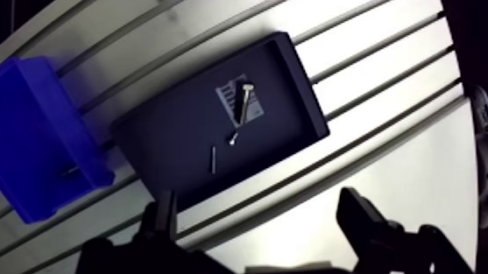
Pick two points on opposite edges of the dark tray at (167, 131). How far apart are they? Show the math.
Physical span ~ 20.8 cm
Opposite edges: (136, 170), (307, 80)
Apparent span = sqrt((307 - 136)**2 + (170 - 80)**2) = 193 px
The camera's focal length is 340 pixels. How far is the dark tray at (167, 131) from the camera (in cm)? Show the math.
Depth = focal length * physical span / apparent span = 340 * 20.8 / 193 = 36.6 cm
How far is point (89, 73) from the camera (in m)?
0.347
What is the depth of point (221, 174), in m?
0.393
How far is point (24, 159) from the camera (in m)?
0.365
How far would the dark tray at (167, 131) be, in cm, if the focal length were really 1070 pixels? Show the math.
Depth = focal length * physical span / apparent span = 1070 * 20.8 / 193 = 115.3 cm
